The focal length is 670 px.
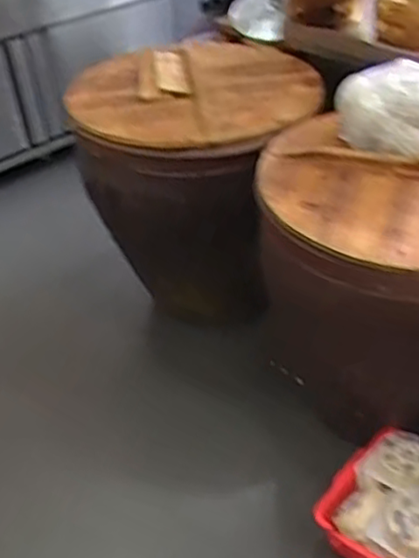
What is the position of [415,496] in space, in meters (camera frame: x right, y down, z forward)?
(0.460, 0.484, 1.419)

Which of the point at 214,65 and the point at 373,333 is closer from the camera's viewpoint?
the point at 373,333

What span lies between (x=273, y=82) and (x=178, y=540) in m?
1.281

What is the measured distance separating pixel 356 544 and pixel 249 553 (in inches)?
12.11

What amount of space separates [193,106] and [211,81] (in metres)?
0.333

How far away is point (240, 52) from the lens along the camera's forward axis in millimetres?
2211

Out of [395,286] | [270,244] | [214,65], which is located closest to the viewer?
[395,286]

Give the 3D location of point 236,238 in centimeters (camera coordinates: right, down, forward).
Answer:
(7.8, -11.5, 192.3)

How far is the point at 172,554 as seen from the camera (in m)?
1.632

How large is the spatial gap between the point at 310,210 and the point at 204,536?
33.65 inches

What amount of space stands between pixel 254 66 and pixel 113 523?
1.401 meters

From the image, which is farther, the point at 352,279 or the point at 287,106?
the point at 287,106

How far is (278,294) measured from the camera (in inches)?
58.37

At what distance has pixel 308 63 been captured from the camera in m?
2.074

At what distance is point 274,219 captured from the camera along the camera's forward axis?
1.377 m

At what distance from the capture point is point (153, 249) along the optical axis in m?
2.113

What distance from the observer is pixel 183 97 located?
1.846 meters

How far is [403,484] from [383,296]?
500mm

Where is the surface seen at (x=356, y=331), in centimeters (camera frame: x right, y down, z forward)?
(32.2, 11.3, 143.9)

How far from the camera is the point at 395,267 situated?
49.08 inches

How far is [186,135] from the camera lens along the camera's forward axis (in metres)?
1.721

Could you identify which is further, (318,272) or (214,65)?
(214,65)

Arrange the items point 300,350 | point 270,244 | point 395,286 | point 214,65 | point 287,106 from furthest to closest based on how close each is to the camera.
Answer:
point 214,65
point 287,106
point 300,350
point 270,244
point 395,286
